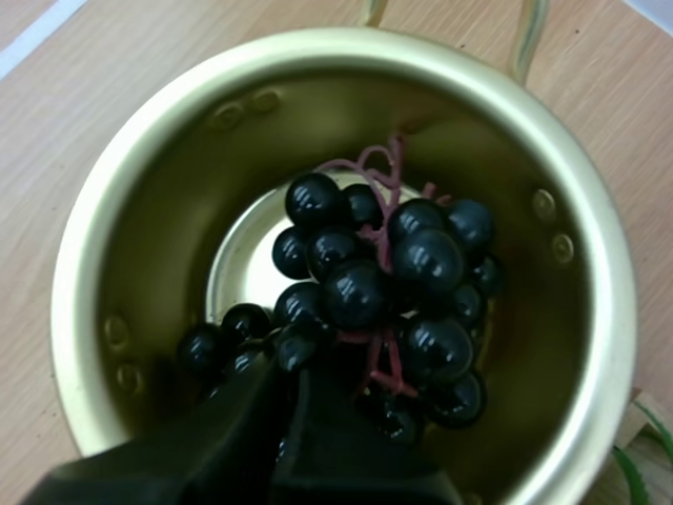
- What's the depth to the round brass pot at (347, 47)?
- 122 millimetres
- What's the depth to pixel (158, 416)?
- 132 millimetres
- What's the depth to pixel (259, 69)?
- 125 millimetres
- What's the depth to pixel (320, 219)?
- 138 millimetres
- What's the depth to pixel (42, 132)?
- 204 millimetres
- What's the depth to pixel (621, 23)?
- 197 millimetres
